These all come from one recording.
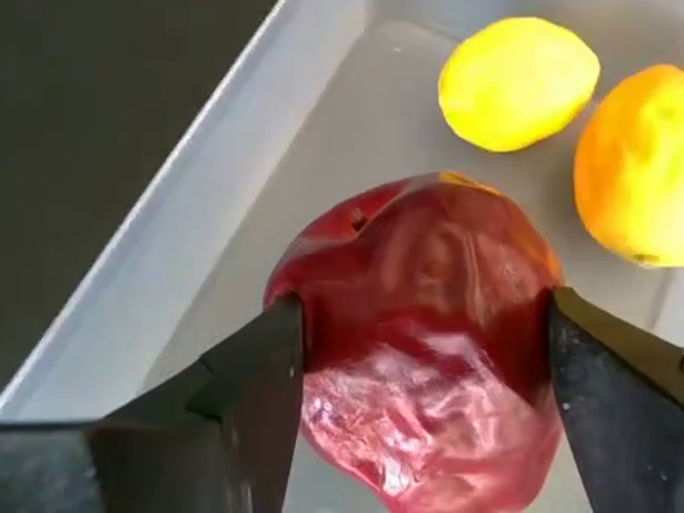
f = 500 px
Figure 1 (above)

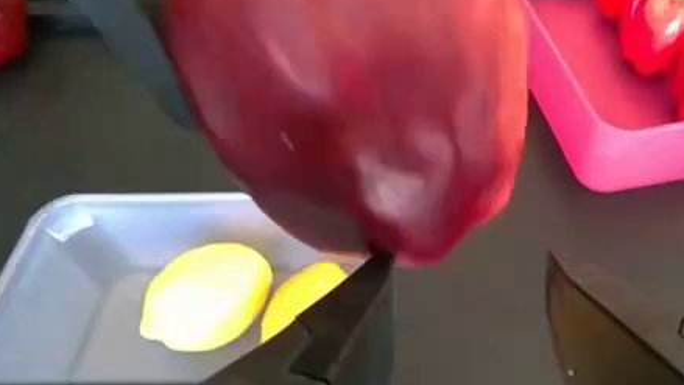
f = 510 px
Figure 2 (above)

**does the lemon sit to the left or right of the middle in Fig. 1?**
right

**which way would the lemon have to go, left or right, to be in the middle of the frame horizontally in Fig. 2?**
right

